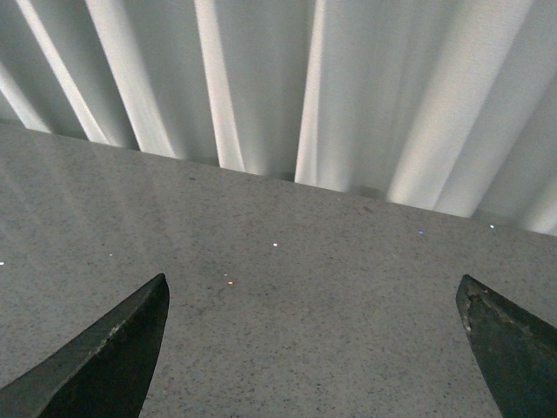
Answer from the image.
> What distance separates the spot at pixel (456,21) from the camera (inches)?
about 13.6 inches
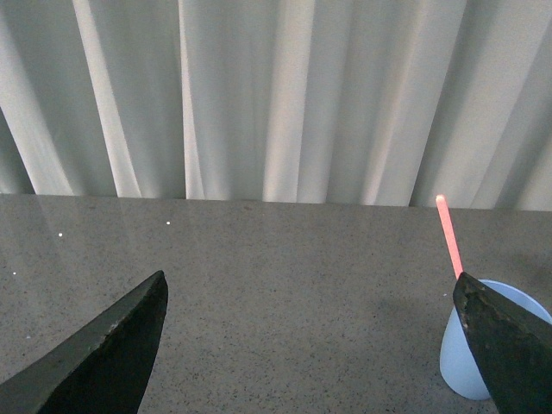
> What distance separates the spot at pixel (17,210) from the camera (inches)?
about 24.2 inches
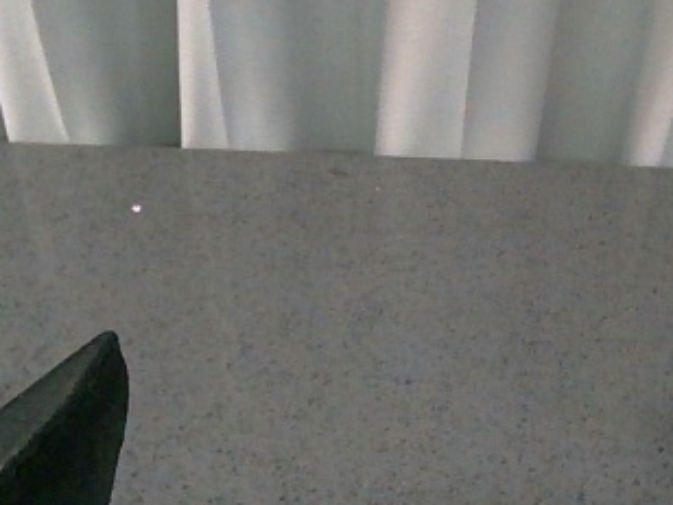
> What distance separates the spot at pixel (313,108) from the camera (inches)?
about 26.0 inches
